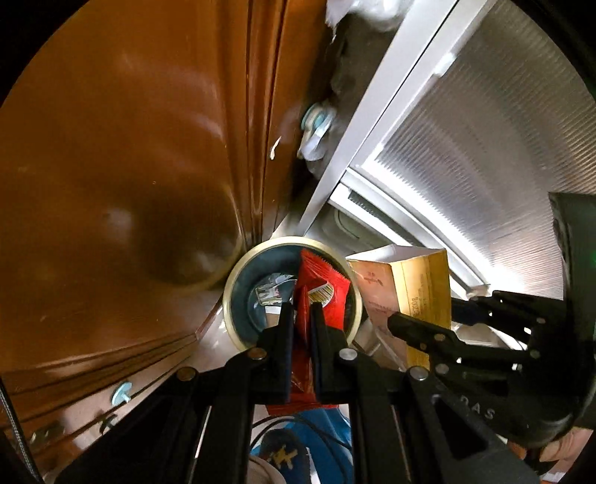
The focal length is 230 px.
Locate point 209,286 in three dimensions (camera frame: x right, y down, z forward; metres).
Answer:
(-0.132, 0.052, 0.331)

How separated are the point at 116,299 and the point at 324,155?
0.844ft

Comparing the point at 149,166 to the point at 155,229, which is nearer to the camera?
the point at 149,166

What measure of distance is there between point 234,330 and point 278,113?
0.317m

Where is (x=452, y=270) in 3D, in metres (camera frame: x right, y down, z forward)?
(0.209, 0.024, 0.256)

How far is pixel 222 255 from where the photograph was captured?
29.4 centimetres

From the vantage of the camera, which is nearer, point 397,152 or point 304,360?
point 304,360

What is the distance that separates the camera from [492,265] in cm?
21.1

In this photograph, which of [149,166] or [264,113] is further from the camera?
[264,113]

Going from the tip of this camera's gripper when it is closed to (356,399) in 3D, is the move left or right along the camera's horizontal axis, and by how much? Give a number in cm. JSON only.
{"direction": "right", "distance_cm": 1.8}

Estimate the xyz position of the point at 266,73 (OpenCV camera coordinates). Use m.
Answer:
(-0.019, -0.109, 0.108)

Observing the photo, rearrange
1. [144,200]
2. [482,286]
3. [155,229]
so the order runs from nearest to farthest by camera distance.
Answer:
[144,200] < [155,229] < [482,286]

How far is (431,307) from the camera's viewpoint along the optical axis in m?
0.133

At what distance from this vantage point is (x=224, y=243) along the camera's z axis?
27.2cm

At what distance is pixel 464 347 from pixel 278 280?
1.628ft

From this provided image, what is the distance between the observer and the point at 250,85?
0.107 metres

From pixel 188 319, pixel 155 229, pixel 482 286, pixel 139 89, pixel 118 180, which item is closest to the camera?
pixel 139 89

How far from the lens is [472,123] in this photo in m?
0.115

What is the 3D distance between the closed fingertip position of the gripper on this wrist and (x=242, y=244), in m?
0.245

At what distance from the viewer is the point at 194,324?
37.1 cm

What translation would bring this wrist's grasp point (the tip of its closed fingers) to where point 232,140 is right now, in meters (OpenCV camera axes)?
(-0.043, -0.110, 0.008)

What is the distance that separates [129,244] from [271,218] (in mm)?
319

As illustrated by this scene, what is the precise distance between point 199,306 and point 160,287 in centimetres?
17.9

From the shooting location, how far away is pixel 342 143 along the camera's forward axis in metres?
0.201

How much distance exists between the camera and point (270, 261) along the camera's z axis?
18.25 inches

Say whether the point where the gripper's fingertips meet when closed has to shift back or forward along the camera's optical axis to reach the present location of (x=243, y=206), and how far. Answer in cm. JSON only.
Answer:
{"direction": "forward", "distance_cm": 12.1}

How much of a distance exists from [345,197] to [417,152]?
106 mm
